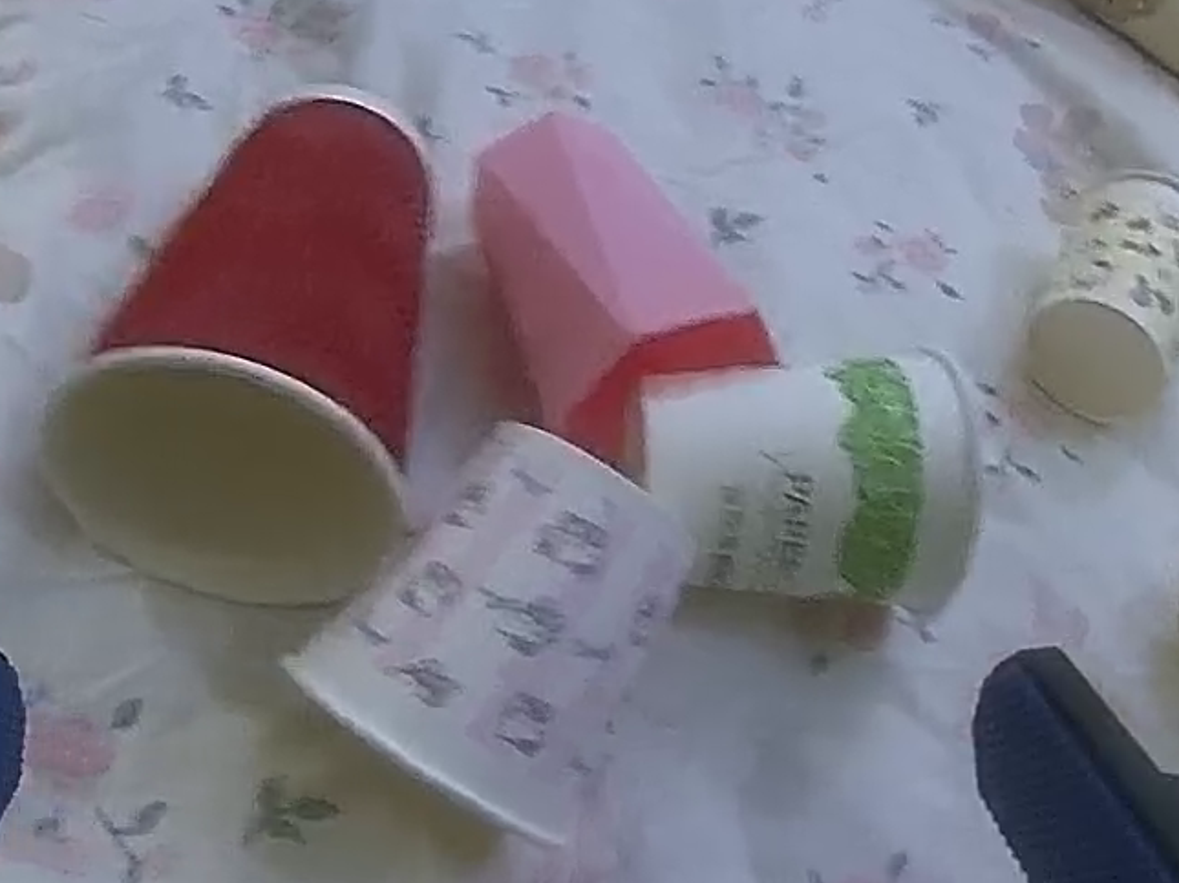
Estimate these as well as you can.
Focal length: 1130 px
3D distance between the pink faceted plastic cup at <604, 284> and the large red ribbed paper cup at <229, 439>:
4.1 inches
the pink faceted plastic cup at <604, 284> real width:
2.2 inches
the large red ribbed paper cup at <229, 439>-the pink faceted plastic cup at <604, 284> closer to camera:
the large red ribbed paper cup
